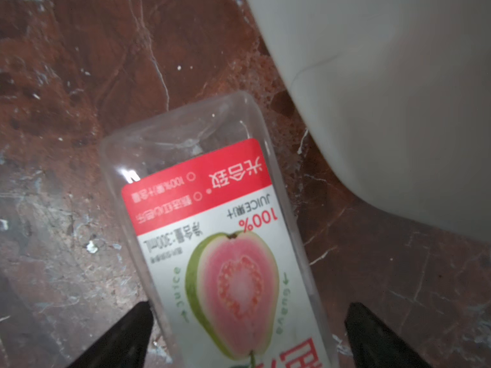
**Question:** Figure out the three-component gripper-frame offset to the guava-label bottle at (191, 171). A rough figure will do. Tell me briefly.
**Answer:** 2 cm left, 6 cm up and 1 cm forward to get there.

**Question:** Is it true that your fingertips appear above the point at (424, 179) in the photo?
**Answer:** No.

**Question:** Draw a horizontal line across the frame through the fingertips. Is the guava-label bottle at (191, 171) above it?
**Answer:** Yes.

